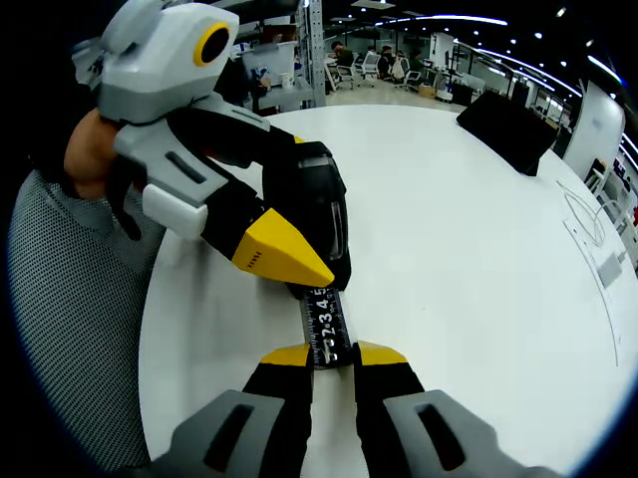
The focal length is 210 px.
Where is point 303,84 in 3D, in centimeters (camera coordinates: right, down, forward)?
(-12.0, -81.2, 84.2)

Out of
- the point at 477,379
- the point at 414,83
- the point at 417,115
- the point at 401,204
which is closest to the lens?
the point at 477,379

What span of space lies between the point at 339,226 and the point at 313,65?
3.005 ft

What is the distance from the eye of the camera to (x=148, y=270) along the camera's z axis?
0.576 ft

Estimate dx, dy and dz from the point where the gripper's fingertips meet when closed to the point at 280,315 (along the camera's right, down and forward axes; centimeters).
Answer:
(-3.7, -1.2, 1.4)

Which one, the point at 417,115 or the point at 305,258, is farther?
the point at 417,115

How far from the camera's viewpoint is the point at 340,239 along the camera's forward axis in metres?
0.109

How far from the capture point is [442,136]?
0.319m

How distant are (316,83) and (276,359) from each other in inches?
38.18

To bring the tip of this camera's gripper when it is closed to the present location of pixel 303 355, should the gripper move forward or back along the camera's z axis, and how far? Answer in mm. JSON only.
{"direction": "back", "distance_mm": 35}

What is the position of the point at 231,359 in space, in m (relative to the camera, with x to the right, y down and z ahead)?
(-0.066, 0.079, 0.119)

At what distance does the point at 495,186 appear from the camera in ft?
0.741

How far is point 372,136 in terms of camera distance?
30.5cm

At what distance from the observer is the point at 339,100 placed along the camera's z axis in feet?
9.376

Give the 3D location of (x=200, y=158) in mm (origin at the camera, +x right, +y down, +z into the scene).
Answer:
(-64, -43, 87)

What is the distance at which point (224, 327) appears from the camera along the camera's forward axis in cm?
13.4

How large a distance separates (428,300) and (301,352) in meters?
0.100

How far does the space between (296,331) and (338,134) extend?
30.0 cm

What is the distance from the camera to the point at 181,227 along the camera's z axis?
78 millimetres

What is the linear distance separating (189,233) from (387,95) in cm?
430.5

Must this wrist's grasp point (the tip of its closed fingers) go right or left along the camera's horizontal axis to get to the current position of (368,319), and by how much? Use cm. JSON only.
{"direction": "right", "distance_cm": 2.4}

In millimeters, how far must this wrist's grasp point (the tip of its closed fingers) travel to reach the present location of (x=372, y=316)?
32

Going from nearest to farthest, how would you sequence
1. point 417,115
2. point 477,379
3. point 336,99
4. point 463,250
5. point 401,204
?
point 477,379 < point 463,250 < point 401,204 < point 417,115 < point 336,99

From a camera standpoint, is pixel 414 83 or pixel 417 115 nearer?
pixel 417 115

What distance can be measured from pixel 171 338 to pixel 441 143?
0.444 m

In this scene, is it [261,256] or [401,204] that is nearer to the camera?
[261,256]

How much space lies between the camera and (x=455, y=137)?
1.053 ft
